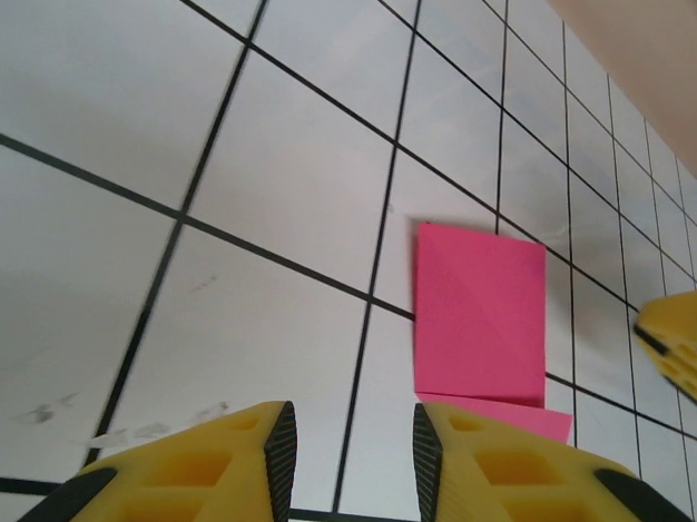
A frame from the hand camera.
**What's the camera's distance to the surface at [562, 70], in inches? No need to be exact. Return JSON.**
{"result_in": 18}

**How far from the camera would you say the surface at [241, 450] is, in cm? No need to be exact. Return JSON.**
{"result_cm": 7}

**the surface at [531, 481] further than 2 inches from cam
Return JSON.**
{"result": true}

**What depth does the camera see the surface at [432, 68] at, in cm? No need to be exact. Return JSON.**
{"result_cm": 31}

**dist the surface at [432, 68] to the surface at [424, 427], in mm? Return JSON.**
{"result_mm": 281}

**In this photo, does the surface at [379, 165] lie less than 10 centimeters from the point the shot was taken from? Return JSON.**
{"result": false}

